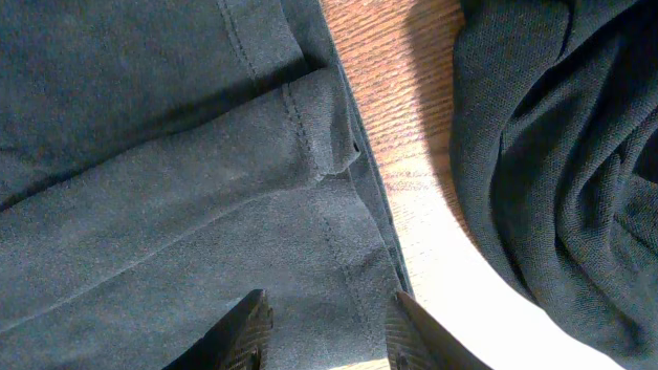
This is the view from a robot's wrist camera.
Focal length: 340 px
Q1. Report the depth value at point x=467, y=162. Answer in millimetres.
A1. It's 139 millimetres away.

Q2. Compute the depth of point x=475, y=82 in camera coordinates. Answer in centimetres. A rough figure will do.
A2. The camera is 12 centimetres from point x=475, y=82.

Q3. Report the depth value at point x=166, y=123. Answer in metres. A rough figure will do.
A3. 0.15 metres from the camera.

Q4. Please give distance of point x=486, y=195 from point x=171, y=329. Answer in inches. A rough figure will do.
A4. About 7 inches apart.

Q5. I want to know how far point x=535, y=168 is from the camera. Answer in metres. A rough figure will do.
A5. Maybe 0.13 metres.

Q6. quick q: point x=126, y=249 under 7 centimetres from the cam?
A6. no

